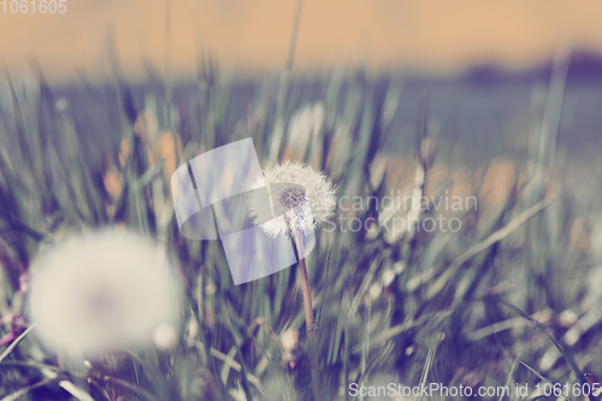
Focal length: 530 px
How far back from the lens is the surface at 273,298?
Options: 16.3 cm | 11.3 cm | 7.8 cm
16.3 cm
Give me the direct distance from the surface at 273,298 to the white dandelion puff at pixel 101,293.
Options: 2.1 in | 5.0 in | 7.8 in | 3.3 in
2.1 in
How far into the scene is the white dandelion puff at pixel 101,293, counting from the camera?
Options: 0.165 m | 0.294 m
0.165 m
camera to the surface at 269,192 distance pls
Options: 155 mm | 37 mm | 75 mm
155 mm
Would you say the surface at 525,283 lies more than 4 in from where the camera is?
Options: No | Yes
Yes
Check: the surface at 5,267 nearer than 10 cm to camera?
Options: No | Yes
No
